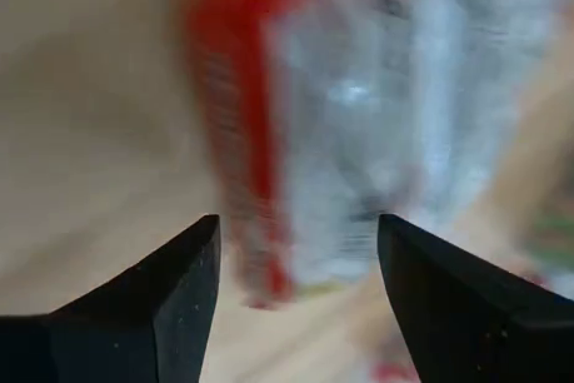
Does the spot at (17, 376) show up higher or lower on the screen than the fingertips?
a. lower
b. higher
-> a. lower
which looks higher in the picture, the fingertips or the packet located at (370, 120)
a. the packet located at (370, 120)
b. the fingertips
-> a. the packet located at (370, 120)
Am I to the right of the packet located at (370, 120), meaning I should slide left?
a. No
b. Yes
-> a. No
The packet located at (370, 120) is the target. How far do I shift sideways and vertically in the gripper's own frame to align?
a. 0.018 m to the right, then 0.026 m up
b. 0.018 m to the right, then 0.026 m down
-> a. 0.018 m to the right, then 0.026 m up
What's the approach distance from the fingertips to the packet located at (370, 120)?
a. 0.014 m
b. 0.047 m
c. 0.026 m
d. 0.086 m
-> a. 0.014 m
